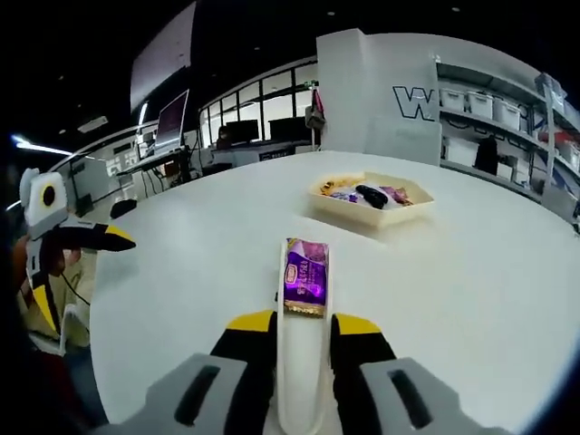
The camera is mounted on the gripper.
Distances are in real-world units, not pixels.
### Calculate the distance from pixel x=244, y=231 to pixel x=226, y=168. Use a full sentence.
As the crow flies, pixel x=244, y=231 to pixel x=226, y=168 is 96.4 inches.

### Estimate the camera's range to pixel x=226, y=168. Use a full sentence.
From where the picture was taken, pixel x=226, y=168 is about 92.9 inches away.

### How far off is pixel x=381, y=231 from pixel x=277, y=246? Use a full sentence.
A straight line from pixel x=277, y=246 to pixel x=381, y=231 would be 5.2 inches long.

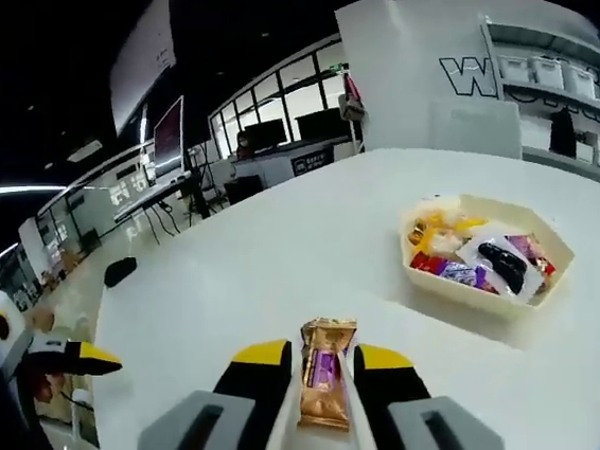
### Calculate the distance from pixel x=386, y=174 to pixel x=339, y=79. Use a full sentence.
As the crow flies, pixel x=386, y=174 to pixel x=339, y=79 is 120.9 inches.

### Estimate the camera's range to pixel x=444, y=90. Use a full sentence.
From where the picture was taken, pixel x=444, y=90 is about 63.7 inches away.

### How far off is pixel x=362, y=198 from pixel x=274, y=173? Use a full sentence.
A straight line from pixel x=274, y=173 to pixel x=362, y=198 would be 77.6 inches long.

